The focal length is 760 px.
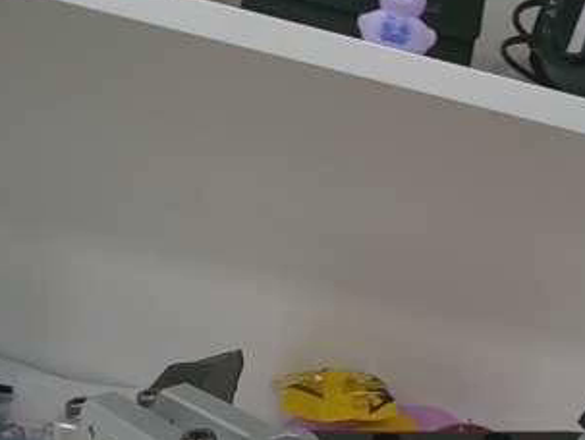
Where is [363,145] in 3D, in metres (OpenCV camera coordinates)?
(0.062, -0.063, 0.639)

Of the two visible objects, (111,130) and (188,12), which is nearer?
(188,12)

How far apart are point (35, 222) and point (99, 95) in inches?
4.80

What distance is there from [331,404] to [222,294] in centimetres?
14.5

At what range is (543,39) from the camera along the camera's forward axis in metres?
0.452

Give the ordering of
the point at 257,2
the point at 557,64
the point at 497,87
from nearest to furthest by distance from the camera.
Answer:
the point at 497,87, the point at 557,64, the point at 257,2

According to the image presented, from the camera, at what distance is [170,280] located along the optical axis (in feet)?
2.203

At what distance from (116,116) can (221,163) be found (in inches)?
3.66

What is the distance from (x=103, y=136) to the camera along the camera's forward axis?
2.128 ft

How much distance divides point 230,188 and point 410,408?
0.254 m

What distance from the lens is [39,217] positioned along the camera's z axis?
2.183 ft

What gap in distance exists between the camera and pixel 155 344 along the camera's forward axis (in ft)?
2.243

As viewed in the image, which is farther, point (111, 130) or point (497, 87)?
point (111, 130)

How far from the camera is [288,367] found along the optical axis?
68.3 centimetres

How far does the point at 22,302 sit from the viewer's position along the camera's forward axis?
68.1cm

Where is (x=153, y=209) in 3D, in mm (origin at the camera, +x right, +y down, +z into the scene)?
(-115, -9, 659)

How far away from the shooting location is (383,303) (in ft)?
2.188

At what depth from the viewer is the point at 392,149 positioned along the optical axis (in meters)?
0.638

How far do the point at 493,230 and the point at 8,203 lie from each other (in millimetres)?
412

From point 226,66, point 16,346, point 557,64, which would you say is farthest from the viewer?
point 16,346

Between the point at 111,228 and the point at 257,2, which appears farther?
the point at 111,228

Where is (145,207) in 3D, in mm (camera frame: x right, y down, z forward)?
(-122, -11, 659)

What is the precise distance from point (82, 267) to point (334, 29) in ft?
1.020
